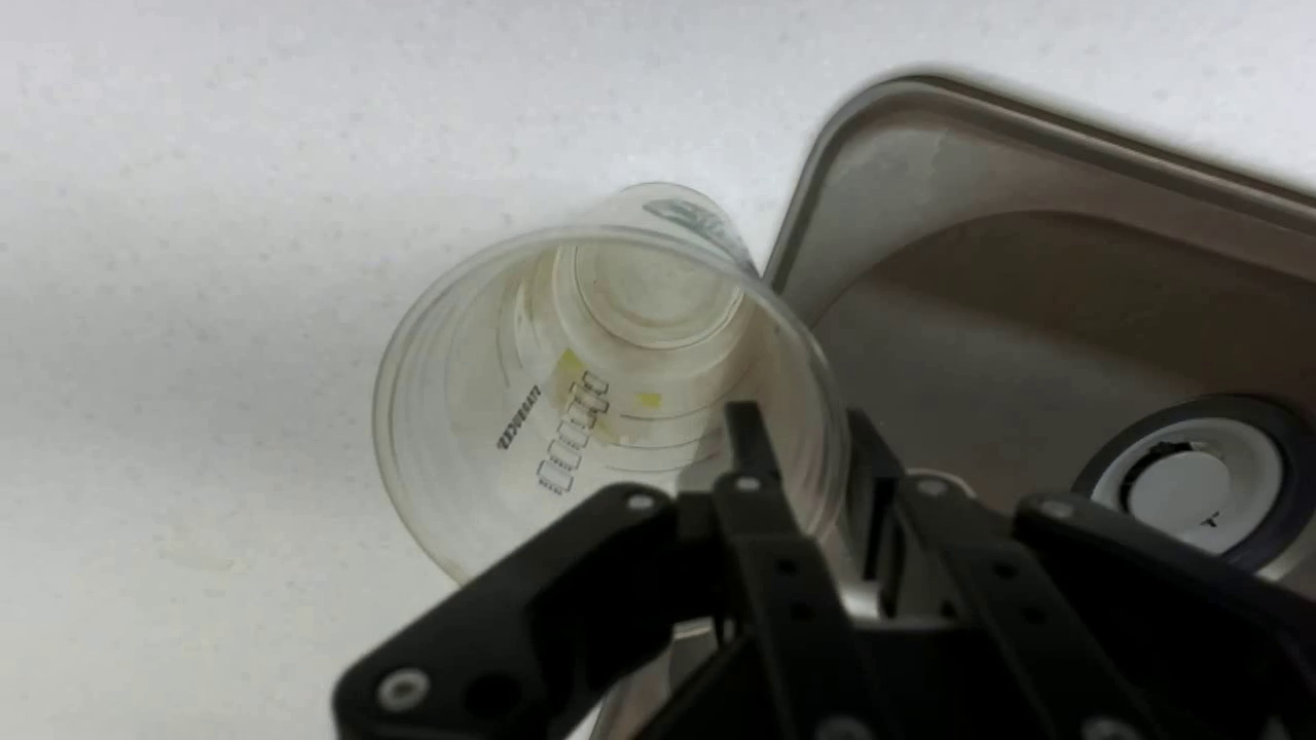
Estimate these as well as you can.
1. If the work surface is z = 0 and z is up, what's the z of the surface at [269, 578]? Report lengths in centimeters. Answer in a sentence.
Its height is 0.0 centimetres.
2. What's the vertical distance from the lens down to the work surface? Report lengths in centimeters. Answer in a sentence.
The camera is at 27.5 centimetres.
